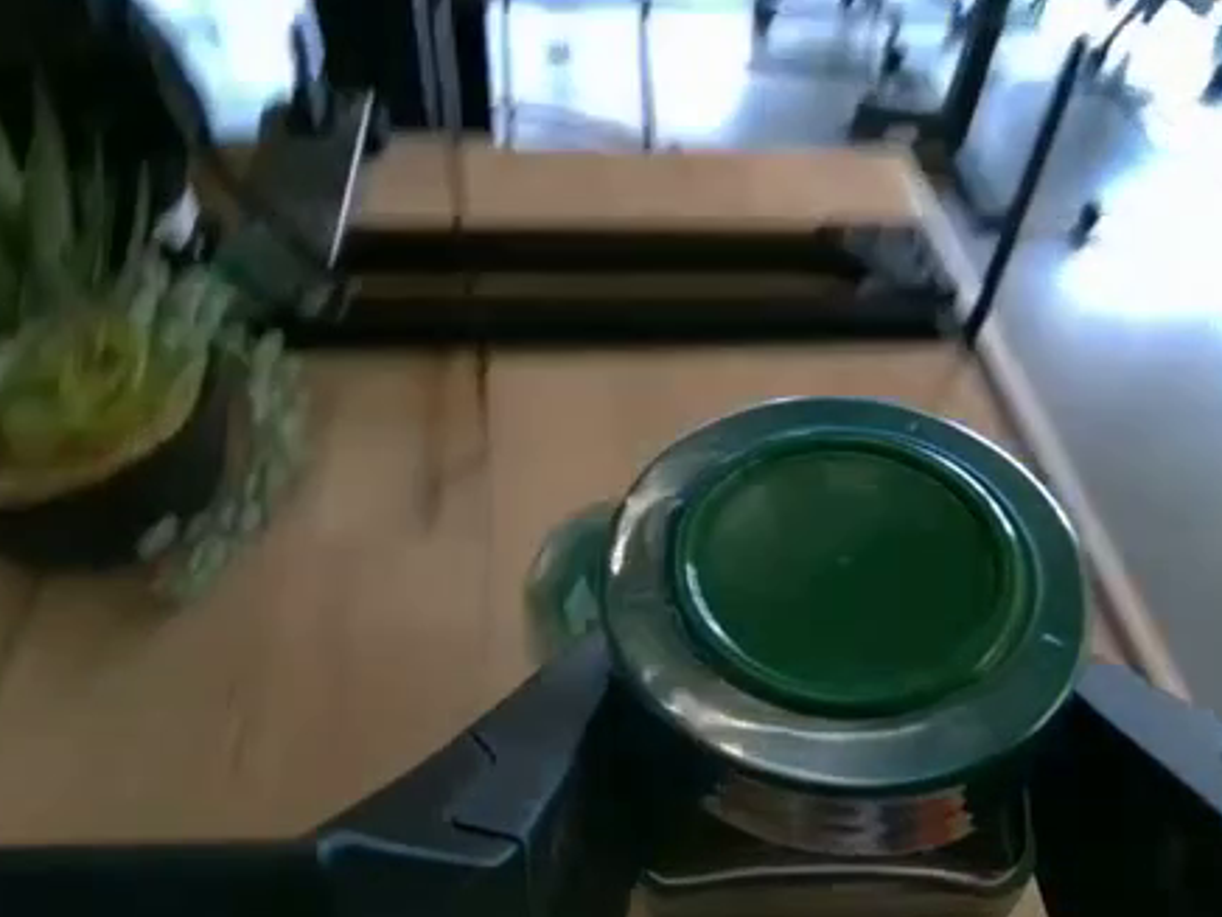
- The green cap at (x=853, y=570) width (cm)? Reply in plain English.
- 3.1 cm, roughly.
